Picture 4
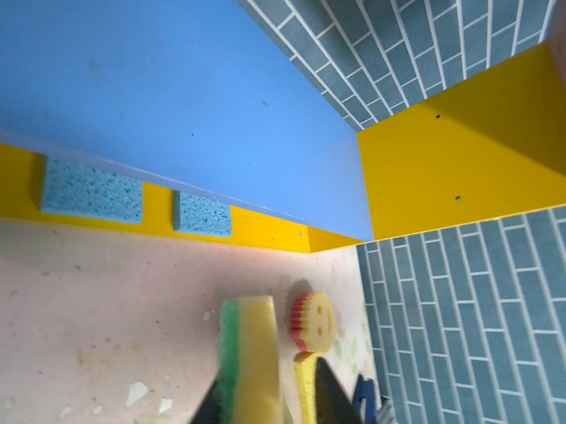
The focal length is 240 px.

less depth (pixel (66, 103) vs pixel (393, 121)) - Pixel (66, 103)
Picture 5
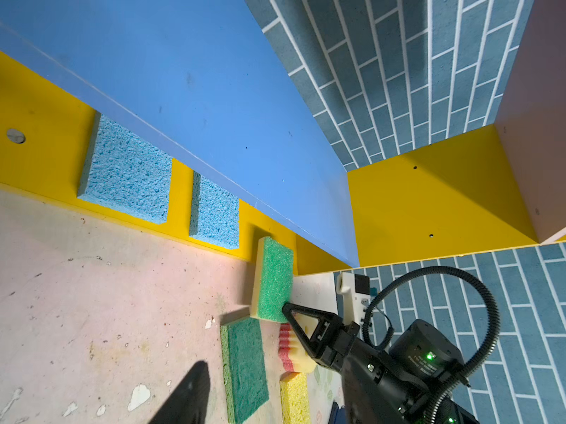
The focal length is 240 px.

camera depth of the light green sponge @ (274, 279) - 35 cm
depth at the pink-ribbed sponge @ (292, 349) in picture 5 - 39 cm
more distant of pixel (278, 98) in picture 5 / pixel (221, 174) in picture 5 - Pixel (278, 98) in picture 5
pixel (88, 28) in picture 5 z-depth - 11 cm
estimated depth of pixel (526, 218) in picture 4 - 57 cm
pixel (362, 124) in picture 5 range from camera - 64 cm
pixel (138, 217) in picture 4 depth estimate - 24 cm
